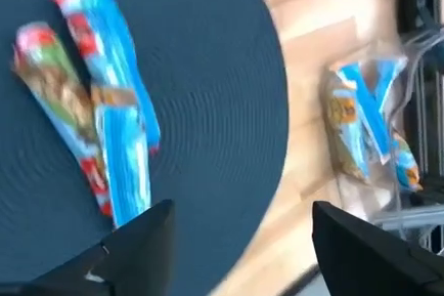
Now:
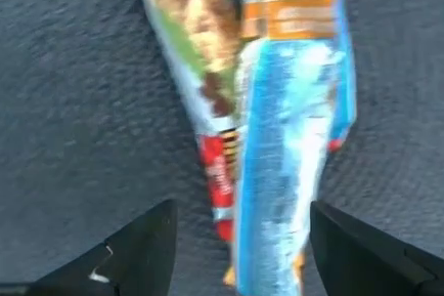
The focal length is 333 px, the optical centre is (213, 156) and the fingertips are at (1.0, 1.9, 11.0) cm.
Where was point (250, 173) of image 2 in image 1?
[115, 171]
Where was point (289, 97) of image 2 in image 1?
[124, 133]
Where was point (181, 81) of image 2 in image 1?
[68, 133]
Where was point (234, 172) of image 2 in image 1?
[104, 175]
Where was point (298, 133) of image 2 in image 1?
[132, 149]
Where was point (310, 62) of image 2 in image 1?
[130, 115]
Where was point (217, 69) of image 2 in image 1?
[83, 123]
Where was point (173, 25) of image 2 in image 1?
[54, 104]
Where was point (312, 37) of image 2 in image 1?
[127, 103]
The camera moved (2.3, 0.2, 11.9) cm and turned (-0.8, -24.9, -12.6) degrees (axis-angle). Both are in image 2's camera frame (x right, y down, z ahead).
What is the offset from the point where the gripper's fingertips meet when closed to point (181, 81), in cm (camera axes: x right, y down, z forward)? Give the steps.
Match in image 1: (68, 133)
Lens distortion: small
With the camera's turn undone = (68, 133) rotated by (0.8, 24.9, 12.6) degrees = (228, 117)
Shift in x = 228 - 181 = 47 px
Pixels from centre = 228 - 213 = 15 px
Depth = (focal length * move right - pixels from centre * move ahead) / shift = (333 * 2.3 - 15 * 11.9) / 47 = (765.9 - 178.5) / 47 = 587.4 / 47 = 12.5 cm
Right of the camera = (x - centre x) * depth / focal length = (181 - 213) * 12.5 / 333 = -1.2 cm
Down from the camera = (y - centre y) * depth / focal length = (81 - 156) * 12.5 / 333 = -2.8 cm
From the fingertips = (right, down, depth) - fingertips = (-1.2, -2.8, 12.5) - (1.0, 1.9, 11.0) = (-2.2, -4.7, 1.5) cm
Between the fingers? no
